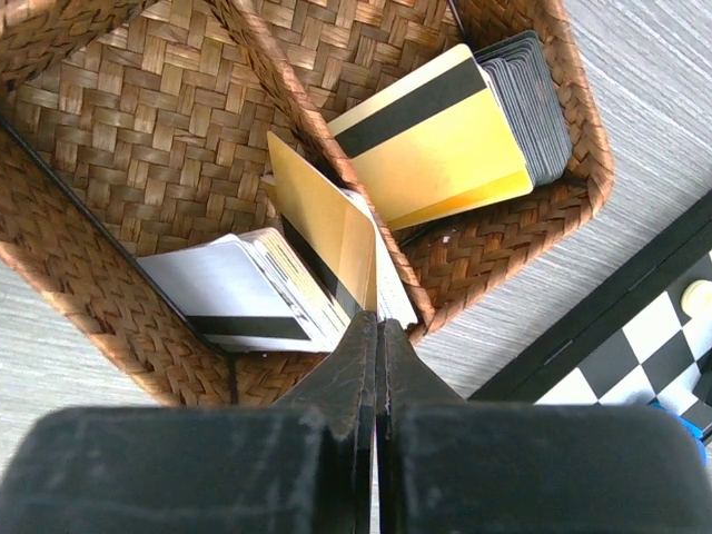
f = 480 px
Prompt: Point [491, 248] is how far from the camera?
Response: 0.206 metres

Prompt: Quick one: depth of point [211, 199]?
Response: 0.222 metres

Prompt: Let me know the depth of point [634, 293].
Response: 0.290 metres

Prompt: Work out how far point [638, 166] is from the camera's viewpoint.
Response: 0.287 metres

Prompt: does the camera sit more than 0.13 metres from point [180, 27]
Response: Yes

